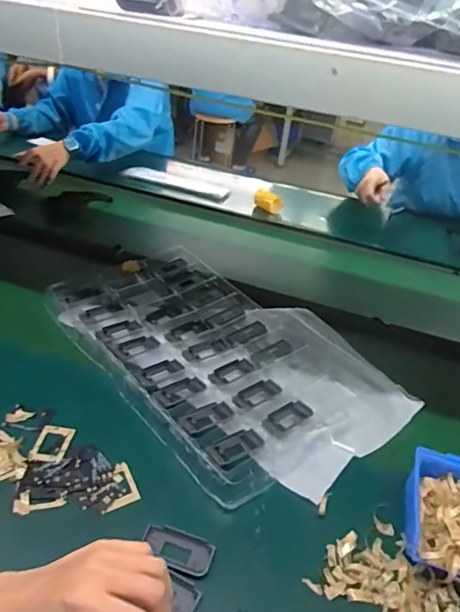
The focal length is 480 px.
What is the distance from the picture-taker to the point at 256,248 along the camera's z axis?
3.750ft

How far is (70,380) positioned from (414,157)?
1.109m

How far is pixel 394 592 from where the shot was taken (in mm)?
497

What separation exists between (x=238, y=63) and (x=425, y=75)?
162 millimetres

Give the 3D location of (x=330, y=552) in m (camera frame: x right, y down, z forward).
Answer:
(0.110, 0.269, 0.526)

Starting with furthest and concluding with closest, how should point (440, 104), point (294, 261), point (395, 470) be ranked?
point (294, 261) > point (395, 470) > point (440, 104)

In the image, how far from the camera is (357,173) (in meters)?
1.297

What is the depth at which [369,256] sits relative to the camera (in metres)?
1.124

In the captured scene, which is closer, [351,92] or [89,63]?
[351,92]

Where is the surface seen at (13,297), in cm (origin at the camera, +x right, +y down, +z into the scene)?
(-38.1, -1.4, 84.8)

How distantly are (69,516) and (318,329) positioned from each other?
503 millimetres

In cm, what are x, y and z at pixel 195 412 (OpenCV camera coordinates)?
(-4.6, 14.3, 64.9)

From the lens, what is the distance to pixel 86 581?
0.321 metres

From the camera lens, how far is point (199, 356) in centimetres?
76.3

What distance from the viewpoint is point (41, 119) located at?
5.541ft

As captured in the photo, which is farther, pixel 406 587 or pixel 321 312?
pixel 321 312

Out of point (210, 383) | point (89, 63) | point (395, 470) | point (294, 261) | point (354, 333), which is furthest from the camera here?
point (294, 261)

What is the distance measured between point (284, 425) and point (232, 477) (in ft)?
0.415

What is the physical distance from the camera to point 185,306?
871 mm

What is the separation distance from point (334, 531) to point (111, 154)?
3.879 ft

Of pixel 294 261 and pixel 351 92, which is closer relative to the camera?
pixel 351 92

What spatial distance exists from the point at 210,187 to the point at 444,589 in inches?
44.12

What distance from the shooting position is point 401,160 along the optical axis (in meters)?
1.348
